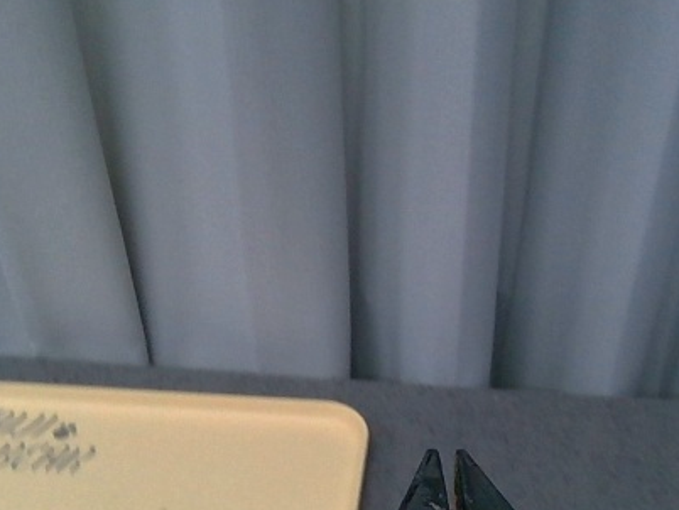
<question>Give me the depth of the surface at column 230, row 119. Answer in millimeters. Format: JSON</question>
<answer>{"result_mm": 424}</answer>
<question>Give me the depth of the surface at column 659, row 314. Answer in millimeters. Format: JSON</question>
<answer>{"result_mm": 488}</answer>
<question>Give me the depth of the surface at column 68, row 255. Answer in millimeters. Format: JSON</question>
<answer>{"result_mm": 484}</answer>
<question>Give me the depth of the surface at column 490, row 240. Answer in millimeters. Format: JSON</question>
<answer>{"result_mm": 468}</answer>
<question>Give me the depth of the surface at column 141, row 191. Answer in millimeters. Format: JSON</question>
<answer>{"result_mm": 478}</answer>
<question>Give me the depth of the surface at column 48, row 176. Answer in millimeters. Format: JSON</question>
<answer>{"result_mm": 449}</answer>
